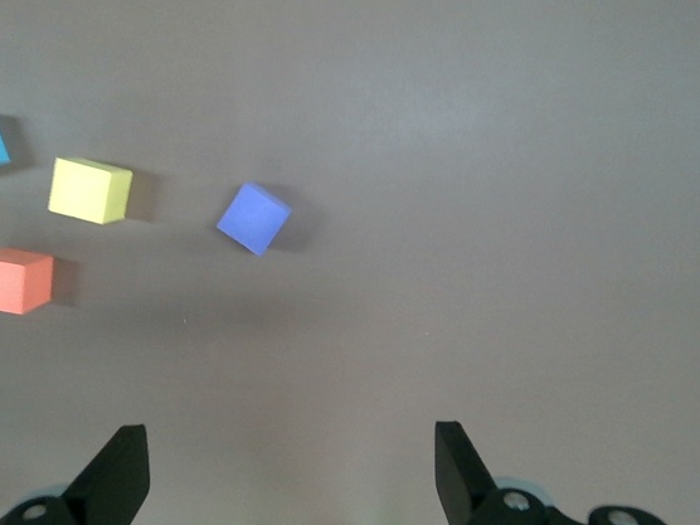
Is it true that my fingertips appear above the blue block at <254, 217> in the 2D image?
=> no
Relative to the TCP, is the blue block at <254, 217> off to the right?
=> no
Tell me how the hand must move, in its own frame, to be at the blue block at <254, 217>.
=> left 63 mm, up 56 mm, forward 390 mm
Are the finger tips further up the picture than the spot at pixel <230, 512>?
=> yes
